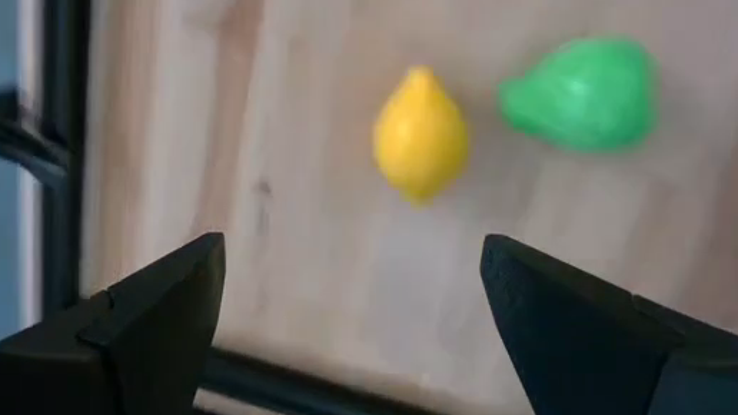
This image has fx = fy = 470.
> Is the gripper's alignment error with respect to the bright green fruit at x=577, y=93 more than 5 centimeters?
yep
> Along the image's horizontal axis, which side of the jaws does the yellow lemon fall on?
right
